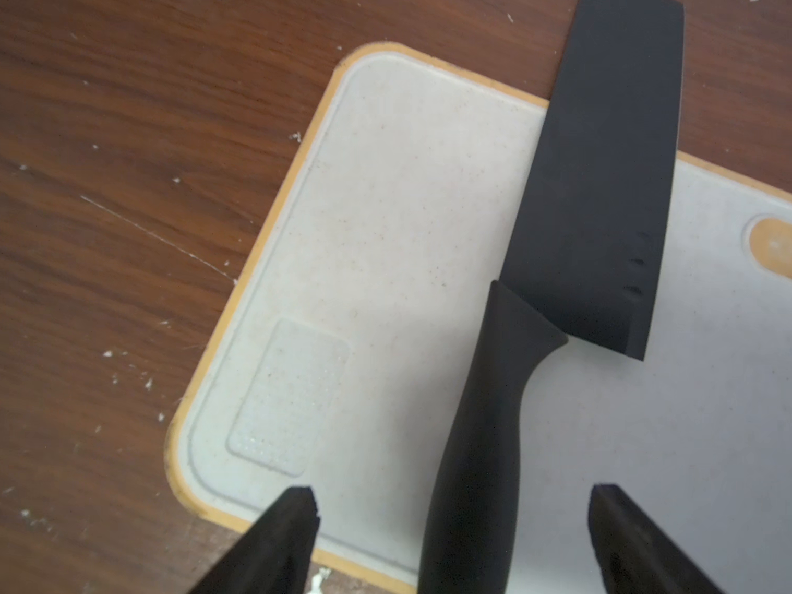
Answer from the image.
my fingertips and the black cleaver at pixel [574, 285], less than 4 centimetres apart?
No.

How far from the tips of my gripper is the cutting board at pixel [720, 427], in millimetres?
Approx. 129 millimetres.

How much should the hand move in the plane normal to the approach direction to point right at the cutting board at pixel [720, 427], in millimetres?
Right 118 millimetres; down 25 millimetres.

